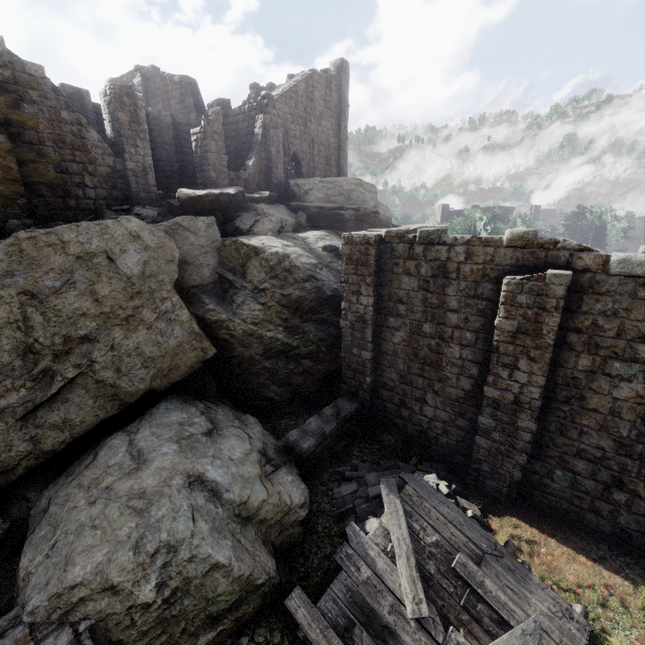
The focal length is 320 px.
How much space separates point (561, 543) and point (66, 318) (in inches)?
589

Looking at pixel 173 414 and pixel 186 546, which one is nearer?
pixel 186 546

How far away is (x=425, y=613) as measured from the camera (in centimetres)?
599

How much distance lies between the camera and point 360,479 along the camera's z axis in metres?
9.83

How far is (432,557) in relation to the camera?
22.3ft

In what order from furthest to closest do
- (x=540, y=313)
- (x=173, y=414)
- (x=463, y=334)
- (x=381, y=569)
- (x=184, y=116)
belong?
(x=184, y=116) > (x=173, y=414) > (x=463, y=334) > (x=540, y=313) > (x=381, y=569)

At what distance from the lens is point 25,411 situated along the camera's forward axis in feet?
28.3

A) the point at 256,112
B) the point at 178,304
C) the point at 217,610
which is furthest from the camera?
the point at 256,112

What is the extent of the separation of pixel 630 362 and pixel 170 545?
10.3 meters

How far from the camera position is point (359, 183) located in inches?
960

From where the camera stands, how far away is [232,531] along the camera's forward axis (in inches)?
270

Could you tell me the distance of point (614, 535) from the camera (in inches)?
325

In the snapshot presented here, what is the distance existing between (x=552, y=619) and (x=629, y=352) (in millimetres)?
5691

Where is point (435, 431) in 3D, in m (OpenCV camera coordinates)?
(3.81, 3.67, 10.84)

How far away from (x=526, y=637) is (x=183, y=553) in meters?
6.50

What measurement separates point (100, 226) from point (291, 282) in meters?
6.77

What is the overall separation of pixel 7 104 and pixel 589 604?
73.6 feet

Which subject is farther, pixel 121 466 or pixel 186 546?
pixel 121 466

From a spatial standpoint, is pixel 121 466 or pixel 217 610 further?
pixel 121 466

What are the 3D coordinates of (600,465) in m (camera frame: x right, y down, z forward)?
(6.95, 3.57, 8.08)

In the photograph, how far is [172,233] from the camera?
12.9m

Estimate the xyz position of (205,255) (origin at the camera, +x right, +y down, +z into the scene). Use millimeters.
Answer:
(-4884, -2788, 13414)

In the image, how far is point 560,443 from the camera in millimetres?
8516
